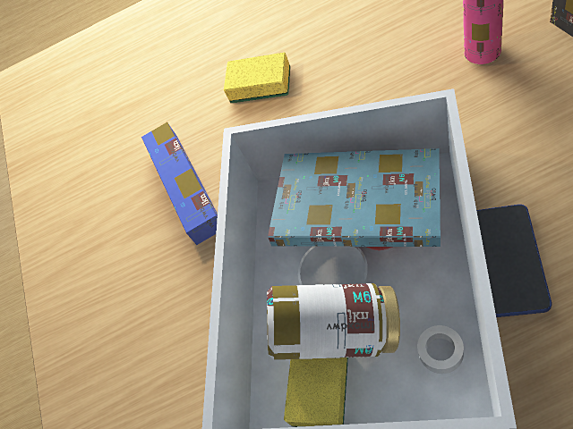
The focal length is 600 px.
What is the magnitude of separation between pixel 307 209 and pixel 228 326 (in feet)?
0.554

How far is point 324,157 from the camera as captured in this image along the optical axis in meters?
0.778

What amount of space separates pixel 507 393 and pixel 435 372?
14.2 centimetres

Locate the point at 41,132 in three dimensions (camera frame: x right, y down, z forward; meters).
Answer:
(-0.442, -0.148, 1.078)

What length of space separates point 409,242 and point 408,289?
86mm

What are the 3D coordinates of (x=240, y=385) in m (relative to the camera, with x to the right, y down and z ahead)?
(-0.054, 0.201, 0.699)

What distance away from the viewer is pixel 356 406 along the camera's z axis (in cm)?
69.0

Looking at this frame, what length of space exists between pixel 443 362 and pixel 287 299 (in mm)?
193

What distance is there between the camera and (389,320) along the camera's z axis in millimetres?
635

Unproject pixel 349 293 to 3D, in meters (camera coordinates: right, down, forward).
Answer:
(0.068, 0.086, 0.647)

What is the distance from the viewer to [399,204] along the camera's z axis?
70.6 cm

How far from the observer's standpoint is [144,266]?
2.857ft

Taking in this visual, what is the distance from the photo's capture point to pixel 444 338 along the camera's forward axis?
69.8 cm

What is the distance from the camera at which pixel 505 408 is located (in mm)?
539

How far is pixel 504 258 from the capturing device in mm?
725

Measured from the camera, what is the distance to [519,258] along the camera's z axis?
720 mm

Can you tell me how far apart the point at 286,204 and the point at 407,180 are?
0.151 meters
